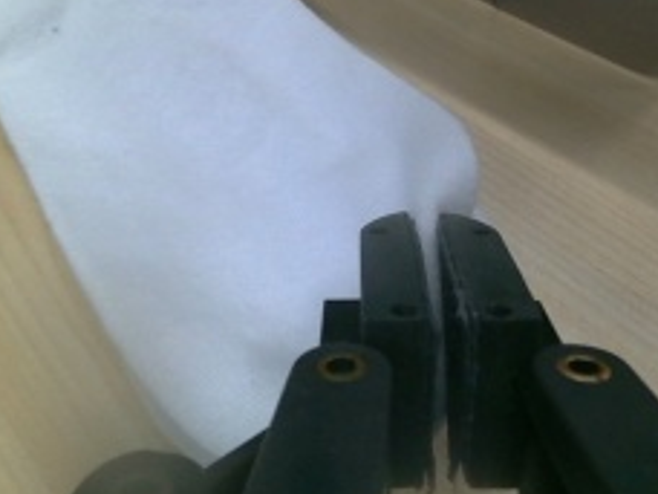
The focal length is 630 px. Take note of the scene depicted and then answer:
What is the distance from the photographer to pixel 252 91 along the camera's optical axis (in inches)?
6.29

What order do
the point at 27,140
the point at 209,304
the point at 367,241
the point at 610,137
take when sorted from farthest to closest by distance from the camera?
the point at 27,140
the point at 610,137
the point at 209,304
the point at 367,241

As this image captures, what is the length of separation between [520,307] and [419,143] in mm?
60

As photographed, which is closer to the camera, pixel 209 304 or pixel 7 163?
pixel 209 304

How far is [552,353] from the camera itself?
0.236 feet

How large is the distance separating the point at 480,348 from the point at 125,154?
11.5cm

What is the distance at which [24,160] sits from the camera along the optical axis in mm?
170

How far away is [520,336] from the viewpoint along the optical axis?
0.07 metres

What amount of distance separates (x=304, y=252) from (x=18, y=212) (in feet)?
0.31

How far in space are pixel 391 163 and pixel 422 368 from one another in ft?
0.20

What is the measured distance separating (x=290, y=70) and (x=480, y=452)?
11.3cm

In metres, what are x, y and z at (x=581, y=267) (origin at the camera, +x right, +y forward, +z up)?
(0.057, 0.137, -0.005)

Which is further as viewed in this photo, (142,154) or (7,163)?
(7,163)

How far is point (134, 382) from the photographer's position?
0.13 meters

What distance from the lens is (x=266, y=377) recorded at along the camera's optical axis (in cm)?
10.8

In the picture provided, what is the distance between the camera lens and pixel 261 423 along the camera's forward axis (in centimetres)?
10.3

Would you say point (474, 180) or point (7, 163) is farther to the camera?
point (7, 163)

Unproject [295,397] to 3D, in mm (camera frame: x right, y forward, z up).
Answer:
(-3, 65, -15)

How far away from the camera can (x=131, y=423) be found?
132mm

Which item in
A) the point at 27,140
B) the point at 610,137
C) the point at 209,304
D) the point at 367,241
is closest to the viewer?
the point at 367,241

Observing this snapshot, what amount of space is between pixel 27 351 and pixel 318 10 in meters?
0.12

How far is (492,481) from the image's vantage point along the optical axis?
3.03 inches

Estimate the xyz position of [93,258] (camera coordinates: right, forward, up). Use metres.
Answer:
(-0.052, 0.144, -0.002)
